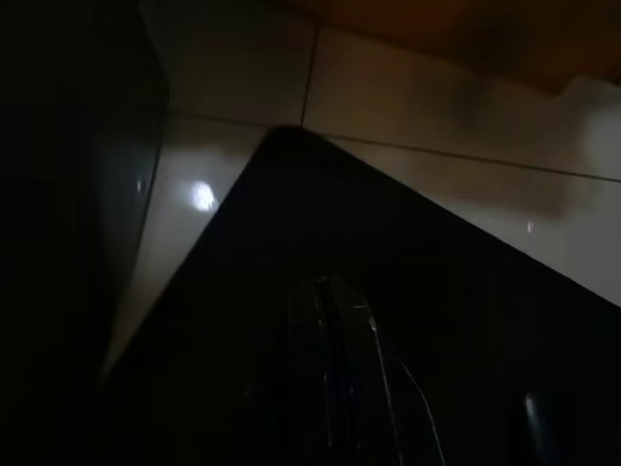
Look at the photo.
- Give me the depth of the point at x=456, y=233. Round it.
- 64 cm.
- How much distance separates the camera from the point at x=597, y=193? Round it.
- 66 cm.
- I need the actual distance from the point at x=597, y=193 to the point at x=478, y=74, not the on-screen one. Round it.
- 23 cm.
- please estimate depth for the point at x=591, y=292
Round it.
- 63 cm.
- So how far away from us is the point at x=466, y=182 in this picture? Round it.
- 66 cm.
- So how far away from us is the point at x=478, y=74 in this picture? Round it.
- 71 cm.
- What distance separates the point at x=455, y=222 from the camera? Round it.
- 64 cm.
- How far off is the point at x=613, y=205 from the point at x=455, y=222? Round it.
- 22 cm.
